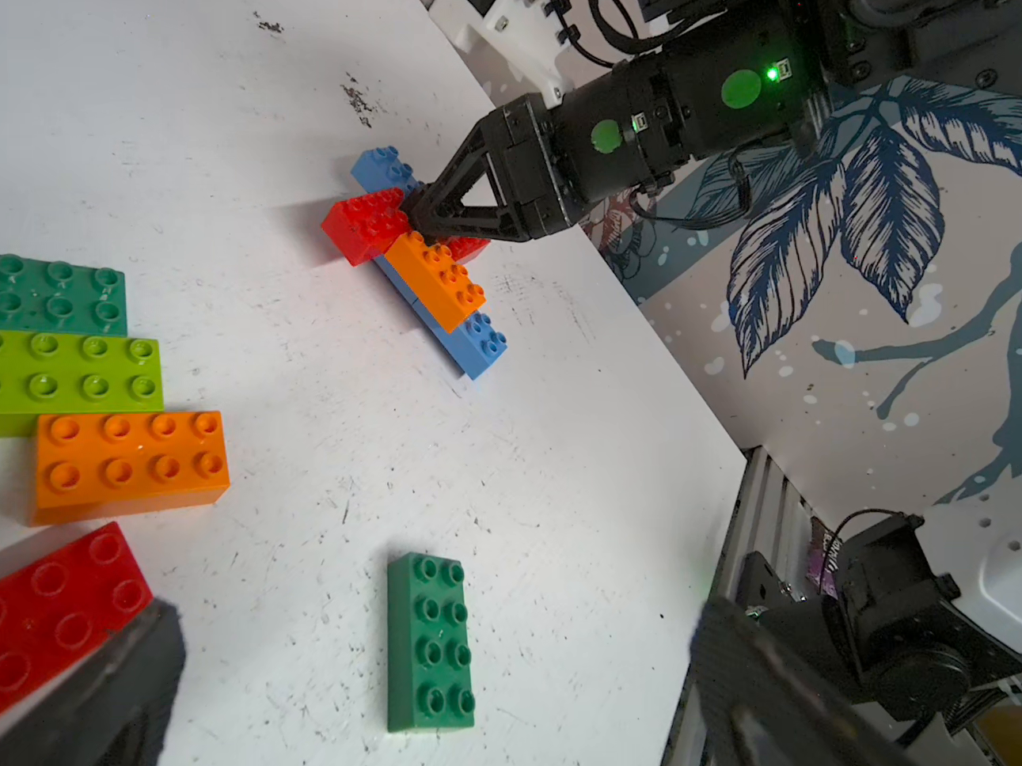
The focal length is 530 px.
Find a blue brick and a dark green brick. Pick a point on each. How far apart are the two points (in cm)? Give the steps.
Blue brick: pixel (378, 171), depth: about 36.8 cm
Dark green brick: pixel (431, 702), depth: about 22.1 cm
Offset in the image plane: about 24.8 cm
Depth offset = 36.8 - 22.1 = 14.7 cm
Straight-line distance = sqrt(offset in the image plane^2 + depth offset^2) = sqrt(24.8^2 + 14.7^2) = 28.8 cm
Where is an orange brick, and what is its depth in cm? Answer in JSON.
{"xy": [119, 464], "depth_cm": 19.3}
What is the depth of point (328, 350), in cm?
30.9
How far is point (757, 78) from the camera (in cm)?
23.0
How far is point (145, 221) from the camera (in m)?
0.28
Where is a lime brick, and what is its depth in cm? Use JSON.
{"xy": [24, 373], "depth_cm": 19.1}
